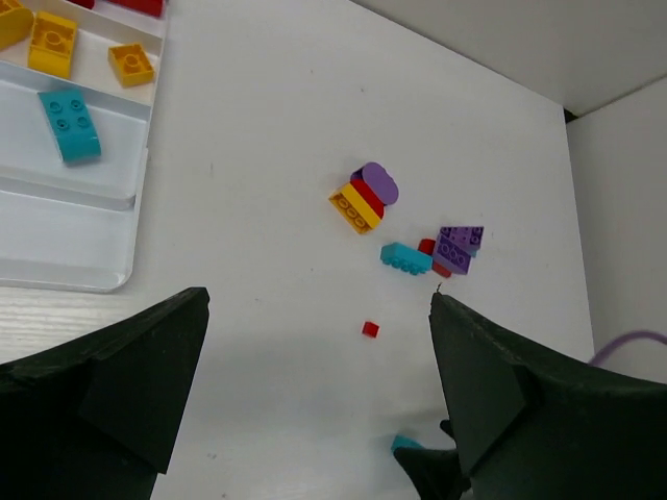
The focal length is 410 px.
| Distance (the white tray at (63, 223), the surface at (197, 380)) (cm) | 19.2 |
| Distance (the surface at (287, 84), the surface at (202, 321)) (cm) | 44.7 |
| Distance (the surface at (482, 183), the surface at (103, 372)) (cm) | 68.5 |
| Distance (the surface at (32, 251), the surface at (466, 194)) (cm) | 57.4 |
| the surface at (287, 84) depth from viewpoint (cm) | 52.2 |
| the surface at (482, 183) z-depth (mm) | 685 |
